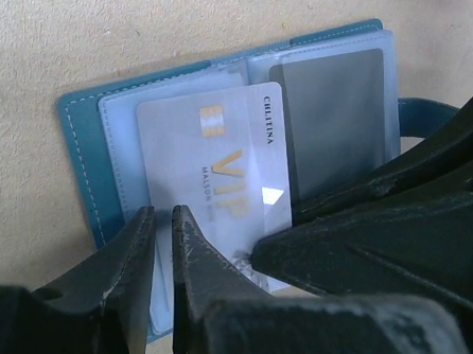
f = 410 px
How far ahead, along the approach direction, is the grey card from the gripper fingers? A rough figure will do.
5 cm.
what sideways move puts the gripper in line with the grey card? A rough figure will do.
Right by 7 cm.
